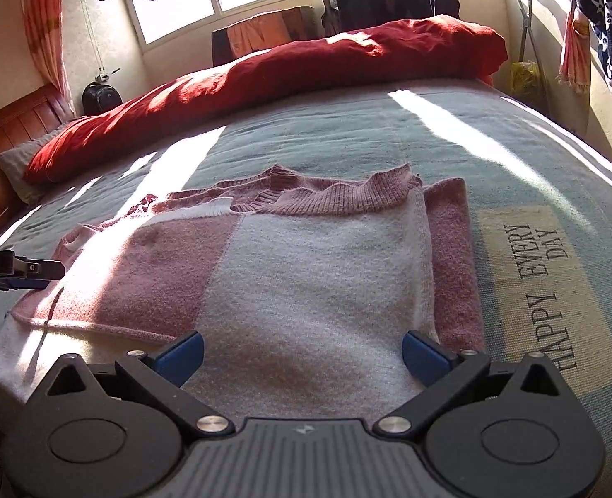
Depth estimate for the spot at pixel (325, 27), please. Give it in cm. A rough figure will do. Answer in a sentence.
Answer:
The estimated depth of the spot at pixel (325, 27) from the camera is 161 cm.
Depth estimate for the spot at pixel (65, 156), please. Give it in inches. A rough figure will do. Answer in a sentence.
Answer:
The distance between the lens and the spot at pixel (65, 156) is 34 in.
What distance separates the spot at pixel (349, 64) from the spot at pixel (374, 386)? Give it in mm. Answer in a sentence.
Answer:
The distance from the spot at pixel (349, 64) to the spot at pixel (374, 386) is 734 mm.
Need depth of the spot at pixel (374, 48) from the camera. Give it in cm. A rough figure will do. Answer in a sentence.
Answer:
The spot at pixel (374, 48) is at a depth of 64 cm.
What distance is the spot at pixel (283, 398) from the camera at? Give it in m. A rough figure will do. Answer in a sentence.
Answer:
Relative to the camera, the spot at pixel (283, 398) sits at a depth of 0.13 m.
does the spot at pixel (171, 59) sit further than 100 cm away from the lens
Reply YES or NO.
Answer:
YES.
